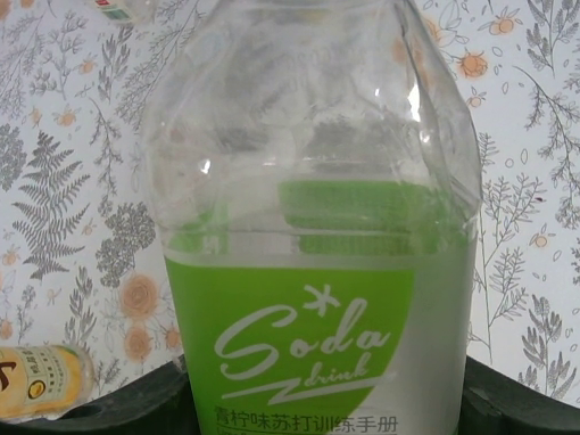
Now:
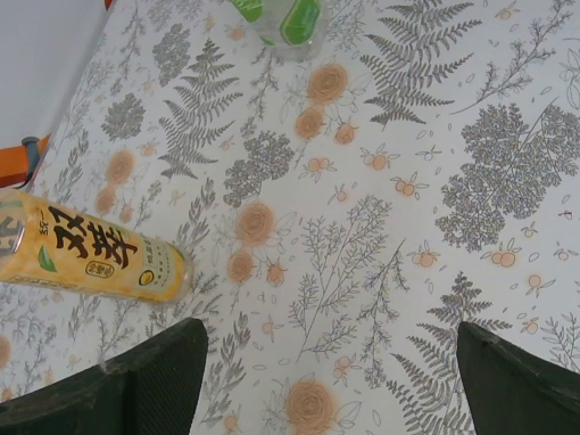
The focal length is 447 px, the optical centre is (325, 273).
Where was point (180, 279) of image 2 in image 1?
[78, 377]
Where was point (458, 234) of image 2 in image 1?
hidden
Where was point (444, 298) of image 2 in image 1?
hidden
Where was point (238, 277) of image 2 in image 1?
[138, 354]
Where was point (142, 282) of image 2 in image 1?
[33, 396]
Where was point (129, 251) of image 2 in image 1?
[5, 369]
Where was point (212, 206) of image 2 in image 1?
[91, 293]
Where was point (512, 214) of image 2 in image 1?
hidden
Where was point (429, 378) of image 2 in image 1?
hidden
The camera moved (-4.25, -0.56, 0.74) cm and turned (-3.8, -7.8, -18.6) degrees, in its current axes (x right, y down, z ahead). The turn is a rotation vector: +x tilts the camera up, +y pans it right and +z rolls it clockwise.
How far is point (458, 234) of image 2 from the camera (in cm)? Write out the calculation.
Same point in image 1: hidden, so can't triangulate
Estimated depth ≈ 34.8 cm
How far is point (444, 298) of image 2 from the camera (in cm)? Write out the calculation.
Same point in image 1: hidden, so can't triangulate
Estimated depth ≈ 34.4 cm
